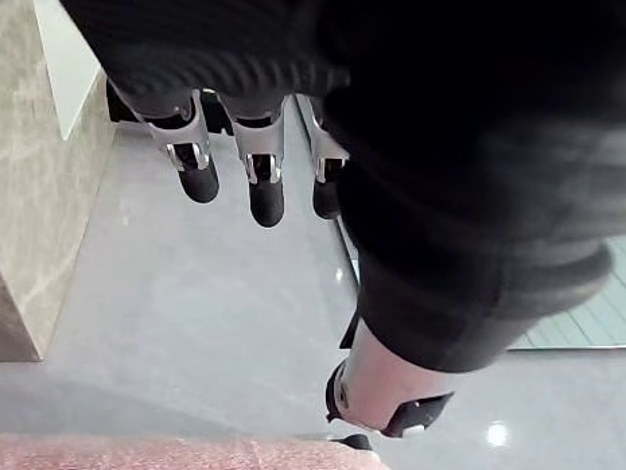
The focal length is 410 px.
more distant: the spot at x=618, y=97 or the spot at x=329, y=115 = the spot at x=329, y=115
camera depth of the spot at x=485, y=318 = 0.08 m
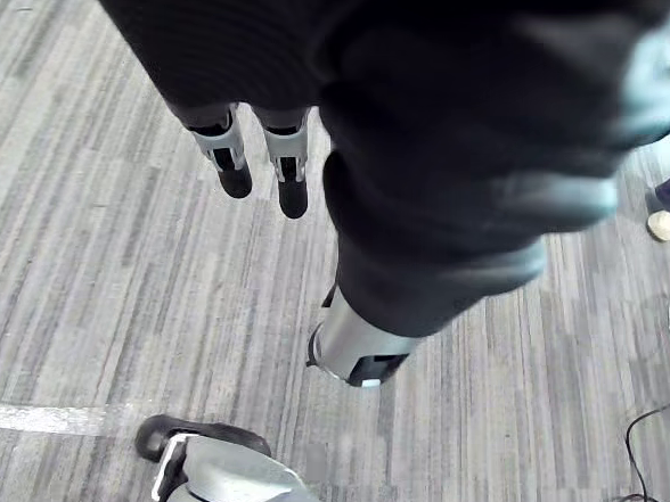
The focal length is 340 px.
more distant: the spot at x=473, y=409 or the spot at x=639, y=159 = the spot at x=639, y=159
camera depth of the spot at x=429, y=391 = 0.69 m
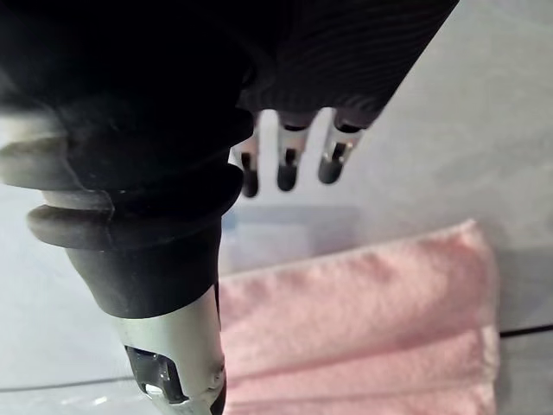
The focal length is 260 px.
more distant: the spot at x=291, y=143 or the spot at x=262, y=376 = the spot at x=262, y=376
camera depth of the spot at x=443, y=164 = 0.33 m
